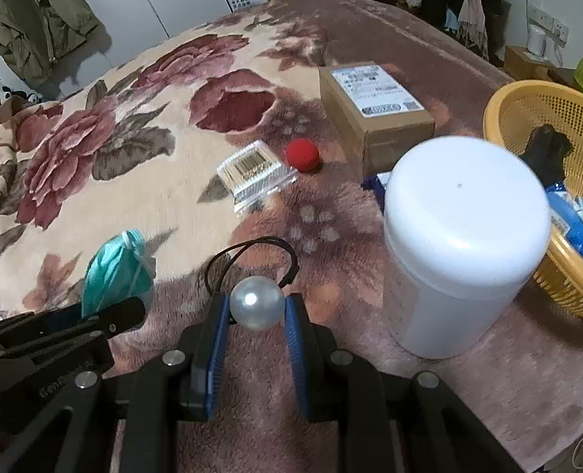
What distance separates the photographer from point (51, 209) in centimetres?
52.1

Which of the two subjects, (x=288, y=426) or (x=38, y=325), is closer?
(x=38, y=325)

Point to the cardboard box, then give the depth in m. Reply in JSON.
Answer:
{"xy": [376, 112], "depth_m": 0.278}

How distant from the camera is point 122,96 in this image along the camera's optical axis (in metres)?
0.732

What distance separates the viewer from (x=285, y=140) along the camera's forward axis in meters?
0.389

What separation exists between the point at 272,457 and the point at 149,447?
200 mm

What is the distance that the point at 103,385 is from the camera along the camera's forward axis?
0.059m

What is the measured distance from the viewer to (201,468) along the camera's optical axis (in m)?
0.188

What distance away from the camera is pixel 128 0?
3.239 feet

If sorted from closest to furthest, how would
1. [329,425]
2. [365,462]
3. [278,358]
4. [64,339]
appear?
[365,462] → [64,339] → [329,425] → [278,358]

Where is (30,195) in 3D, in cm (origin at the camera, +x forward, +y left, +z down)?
(60.5, 78.3, -12.6)

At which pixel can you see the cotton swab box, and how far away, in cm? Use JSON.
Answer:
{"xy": [256, 171], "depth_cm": 33.5}

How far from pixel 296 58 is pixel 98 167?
1.607 ft

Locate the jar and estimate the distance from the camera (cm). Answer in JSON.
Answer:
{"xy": [461, 241], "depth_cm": 11.2}

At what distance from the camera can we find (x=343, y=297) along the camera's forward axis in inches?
9.99

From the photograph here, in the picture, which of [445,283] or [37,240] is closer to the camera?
[445,283]

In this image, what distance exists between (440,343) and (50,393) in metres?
0.221

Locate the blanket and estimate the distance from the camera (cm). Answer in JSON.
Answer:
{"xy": [144, 198], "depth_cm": 39.1}

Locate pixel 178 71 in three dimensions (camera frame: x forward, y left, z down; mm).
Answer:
(671, 303, -466)

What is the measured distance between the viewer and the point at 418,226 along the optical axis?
0.125 metres

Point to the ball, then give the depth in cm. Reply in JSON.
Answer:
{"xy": [303, 155], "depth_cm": 32.1}

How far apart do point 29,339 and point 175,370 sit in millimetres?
143
